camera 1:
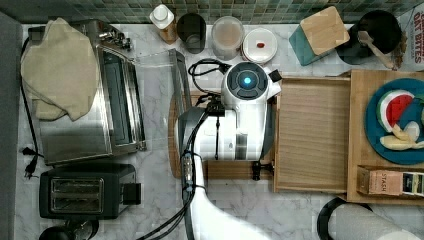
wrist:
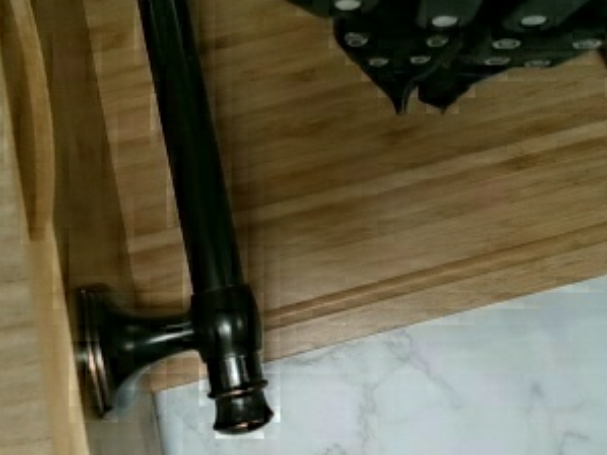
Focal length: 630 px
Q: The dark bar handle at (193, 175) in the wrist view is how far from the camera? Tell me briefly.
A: Its depth is about 0.261 meters.
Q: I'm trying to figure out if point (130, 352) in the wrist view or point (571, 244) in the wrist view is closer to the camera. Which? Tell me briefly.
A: That's point (130, 352) in the wrist view.
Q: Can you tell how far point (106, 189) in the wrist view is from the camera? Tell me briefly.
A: I'd estimate 0.307 meters.
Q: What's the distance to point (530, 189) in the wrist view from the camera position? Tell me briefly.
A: Close to 0.324 meters.
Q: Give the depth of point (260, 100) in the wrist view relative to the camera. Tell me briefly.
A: 0.332 meters or so.
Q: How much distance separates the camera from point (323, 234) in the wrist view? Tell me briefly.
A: I'd say 0.323 meters.
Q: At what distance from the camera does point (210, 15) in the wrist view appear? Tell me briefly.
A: It's 0.337 meters away.
